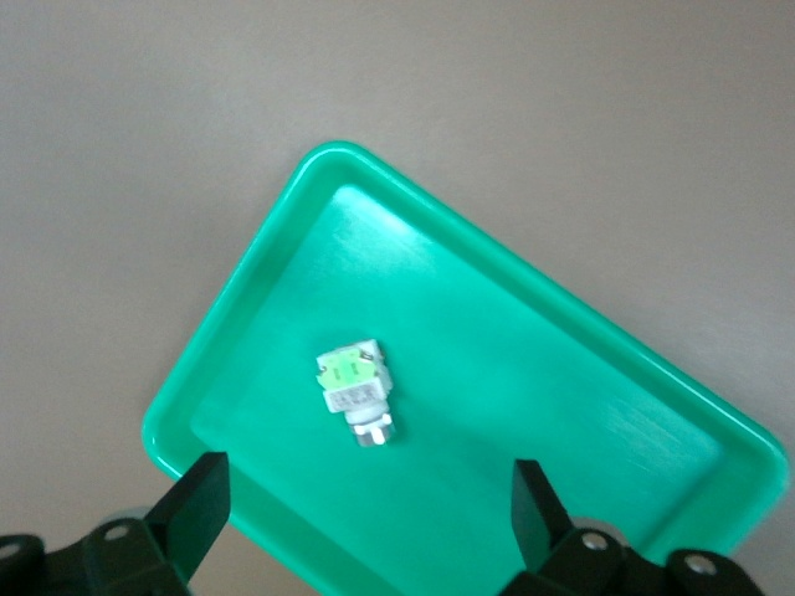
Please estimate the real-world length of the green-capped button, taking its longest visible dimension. approximately 2.5 inches
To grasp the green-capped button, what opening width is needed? approximately 1.6 inches
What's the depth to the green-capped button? approximately 11.5 inches
